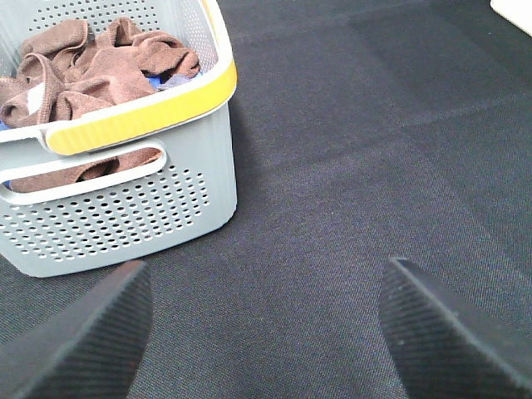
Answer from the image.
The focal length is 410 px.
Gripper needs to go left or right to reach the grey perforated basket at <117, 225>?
Left.

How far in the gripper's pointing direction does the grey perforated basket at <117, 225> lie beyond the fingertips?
About 22.3 cm.

